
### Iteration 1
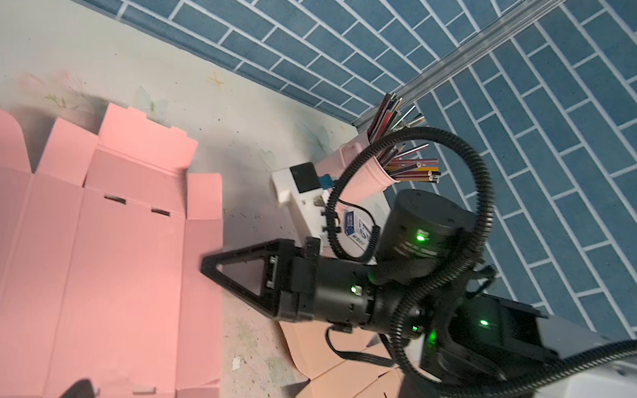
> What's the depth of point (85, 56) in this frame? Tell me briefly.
Point (85, 56) sits about 0.34 m away.
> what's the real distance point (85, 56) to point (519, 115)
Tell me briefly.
Estimated: 0.78 m.
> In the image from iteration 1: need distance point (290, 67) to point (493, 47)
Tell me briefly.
Approximately 0.44 m.
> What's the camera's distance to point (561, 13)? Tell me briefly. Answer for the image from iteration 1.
0.76 m or so.

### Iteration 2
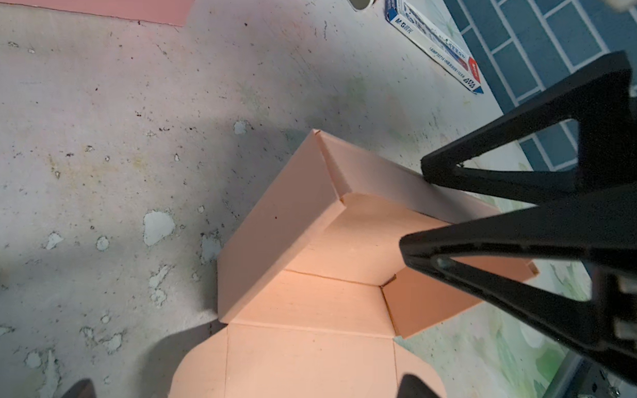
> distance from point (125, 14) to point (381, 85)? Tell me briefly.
Roughly 0.29 m.
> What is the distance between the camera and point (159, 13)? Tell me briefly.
I'd estimate 0.23 m.

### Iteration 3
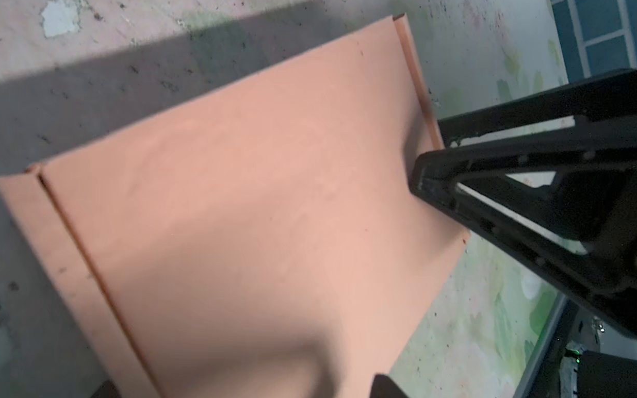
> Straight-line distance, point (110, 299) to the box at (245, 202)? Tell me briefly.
0.04 m or so.
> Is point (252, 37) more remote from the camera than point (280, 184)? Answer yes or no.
yes
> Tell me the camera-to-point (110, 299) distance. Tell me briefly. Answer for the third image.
I'd estimate 0.06 m.
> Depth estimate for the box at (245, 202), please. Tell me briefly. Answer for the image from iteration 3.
About 0.09 m from the camera.
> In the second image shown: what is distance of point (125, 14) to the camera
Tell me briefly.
Depth: 0.22 m.
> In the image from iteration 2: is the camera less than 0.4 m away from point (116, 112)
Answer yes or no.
yes
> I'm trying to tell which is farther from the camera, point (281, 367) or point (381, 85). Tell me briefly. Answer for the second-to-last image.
Point (381, 85) is further.
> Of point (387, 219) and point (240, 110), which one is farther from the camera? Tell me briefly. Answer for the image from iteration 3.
I'd go with point (387, 219).
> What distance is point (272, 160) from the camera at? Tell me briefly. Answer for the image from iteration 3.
About 0.10 m from the camera.
